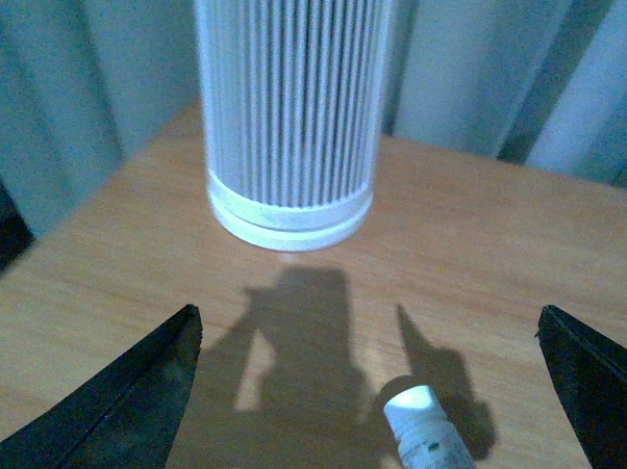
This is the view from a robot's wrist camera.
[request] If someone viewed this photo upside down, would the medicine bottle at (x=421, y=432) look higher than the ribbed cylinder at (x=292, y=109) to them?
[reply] Yes
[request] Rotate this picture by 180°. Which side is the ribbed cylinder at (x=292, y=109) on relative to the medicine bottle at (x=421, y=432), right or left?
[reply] Right
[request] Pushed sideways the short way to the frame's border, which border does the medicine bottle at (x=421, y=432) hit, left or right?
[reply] Right
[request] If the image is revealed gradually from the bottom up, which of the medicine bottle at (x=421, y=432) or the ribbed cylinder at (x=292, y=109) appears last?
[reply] The ribbed cylinder
